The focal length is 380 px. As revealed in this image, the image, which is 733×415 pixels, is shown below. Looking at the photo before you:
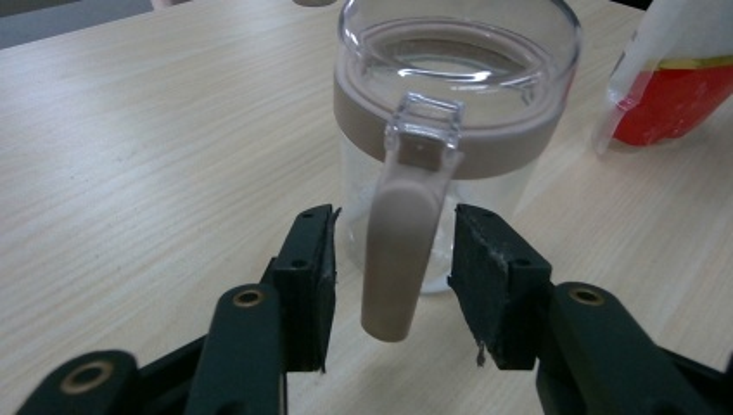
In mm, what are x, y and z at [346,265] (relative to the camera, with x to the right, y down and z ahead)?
(-10, 28, 182)

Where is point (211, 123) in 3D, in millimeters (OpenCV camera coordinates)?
(-105, -57, 254)

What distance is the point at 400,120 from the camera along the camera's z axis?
86 mm

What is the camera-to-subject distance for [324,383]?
0.147 metres

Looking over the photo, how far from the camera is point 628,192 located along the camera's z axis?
0.221 meters

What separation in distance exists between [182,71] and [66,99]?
81 mm

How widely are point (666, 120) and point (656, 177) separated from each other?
1.37 inches

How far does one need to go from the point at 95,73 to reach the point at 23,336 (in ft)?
0.727

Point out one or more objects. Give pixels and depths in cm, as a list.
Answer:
- beige handle [398,251]: 8.3 cm

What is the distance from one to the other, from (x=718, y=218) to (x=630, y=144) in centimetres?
6.3

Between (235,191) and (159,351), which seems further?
(235,191)

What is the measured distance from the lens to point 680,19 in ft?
0.602

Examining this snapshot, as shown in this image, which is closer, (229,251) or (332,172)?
(229,251)

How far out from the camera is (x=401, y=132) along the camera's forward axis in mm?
82

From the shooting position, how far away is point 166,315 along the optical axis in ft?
0.535

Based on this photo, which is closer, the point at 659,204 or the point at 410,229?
the point at 410,229

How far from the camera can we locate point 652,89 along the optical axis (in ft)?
0.681

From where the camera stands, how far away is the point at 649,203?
0.216m
